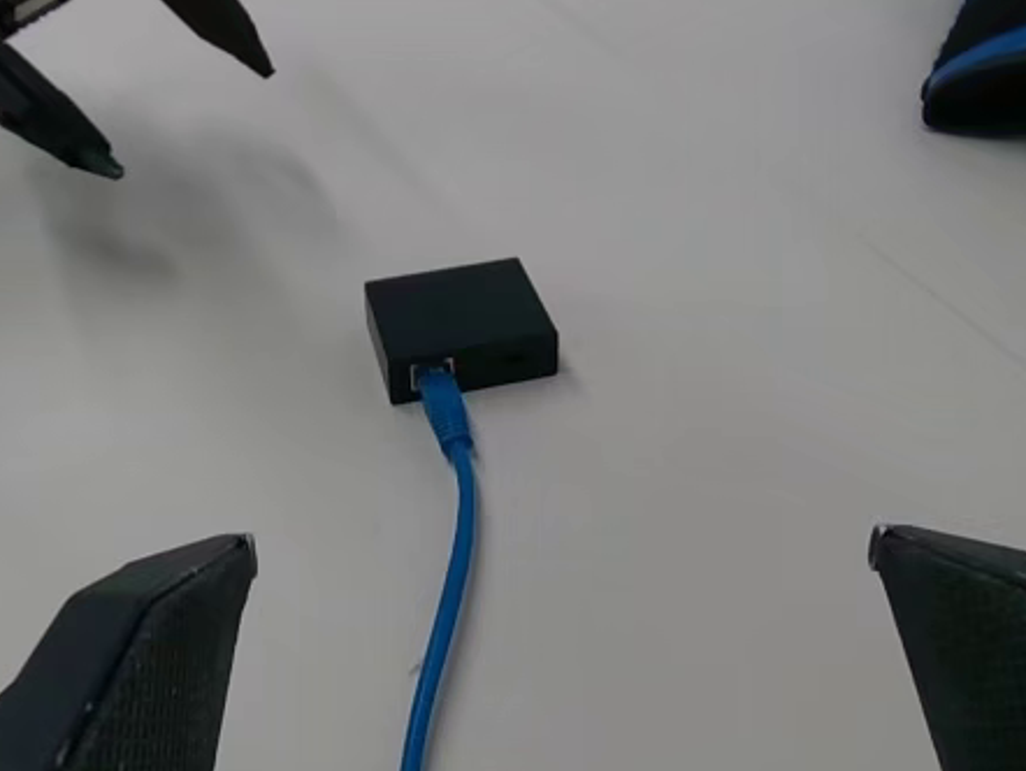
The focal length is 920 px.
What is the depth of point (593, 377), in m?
0.30
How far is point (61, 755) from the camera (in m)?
0.06
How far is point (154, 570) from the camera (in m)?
0.09
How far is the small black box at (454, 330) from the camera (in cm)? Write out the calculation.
Real size ≈ 5.5 cm
Edges: (375, 345), (546, 313)
Apparent size = sqrt((546 - 375)^2 + (345 - 313)^2) = 174 px
Distance from the camera = focal length * real size / apparent size = 920 * 5.5 / 174 = 29.1 cm
